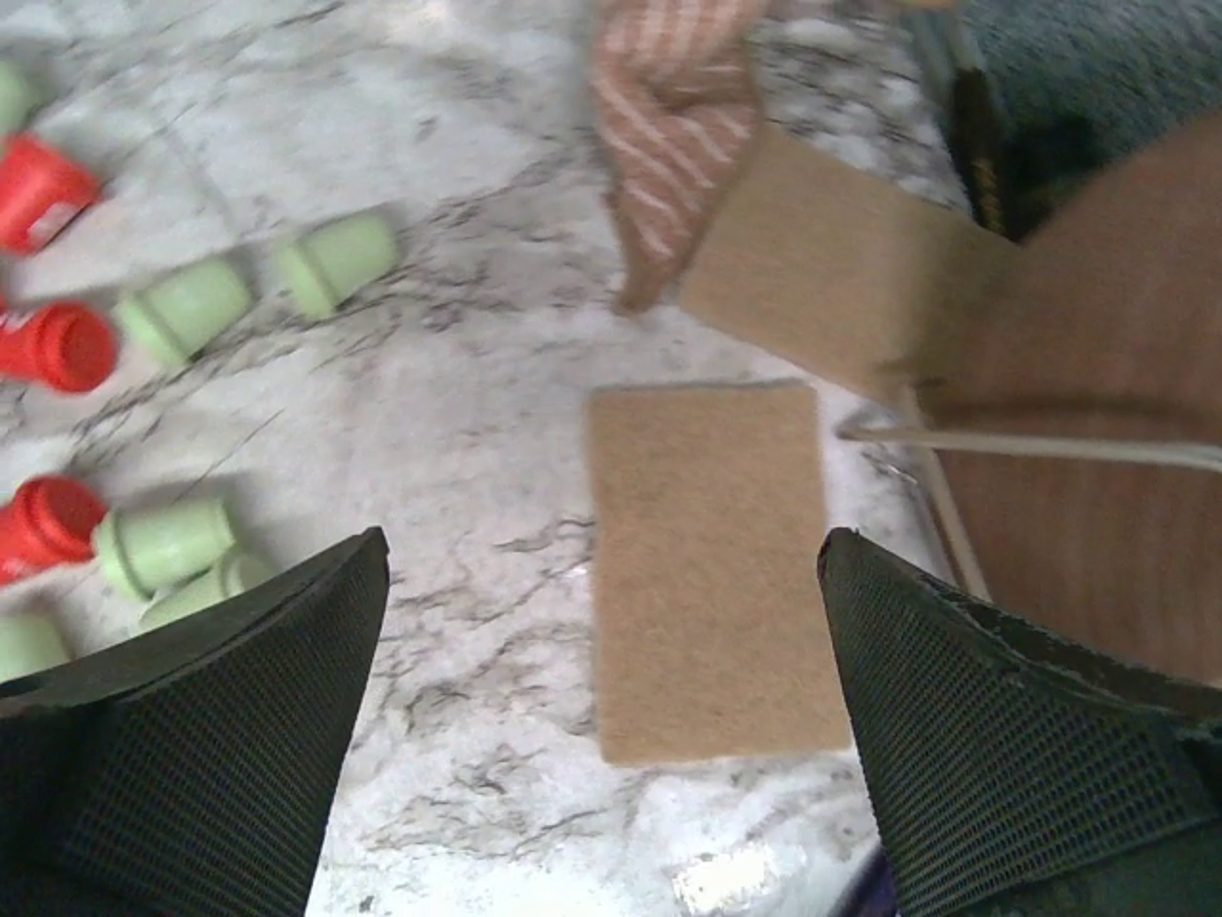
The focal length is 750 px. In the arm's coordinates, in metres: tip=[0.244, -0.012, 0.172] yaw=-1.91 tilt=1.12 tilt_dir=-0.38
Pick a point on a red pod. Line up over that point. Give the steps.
Red pod: pixel (48, 524)
Spot straight below the gripper: (573, 601)
Error right in the image ≈ -0.189 m
Error up in the image ≈ 0.024 m
Image right, in the arm's axes = (cos(yaw), sin(yaw)) = (cos(-1.91), sin(-1.91)) = (-0.333, -0.943)
Image up, in the arm's axes = (-sin(yaw), cos(yaw)) = (0.943, -0.333)
Move = error right × image right + error up × image up = -0.189 × (-0.333, -0.943) + 0.024 × (0.943, -0.333) = (0.086, 0.170) m
Target = tip + move = (0.244, -0.012) + (0.086, 0.170) = (0.330, 0.158) m
Distance to move = √(0.086² + 0.170²) = 0.191 m
Lined up already (within 0.02 m)? 0.191 ≥ 0.02, so no
